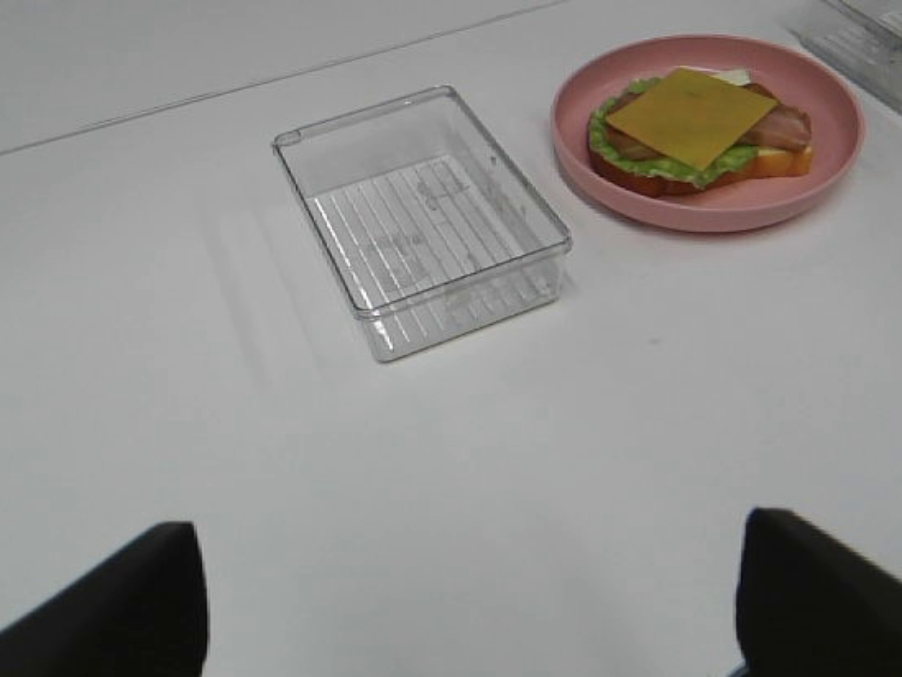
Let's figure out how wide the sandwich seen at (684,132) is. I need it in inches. about 5.9 inches
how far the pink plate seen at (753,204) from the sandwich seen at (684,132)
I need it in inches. about 2.6 inches
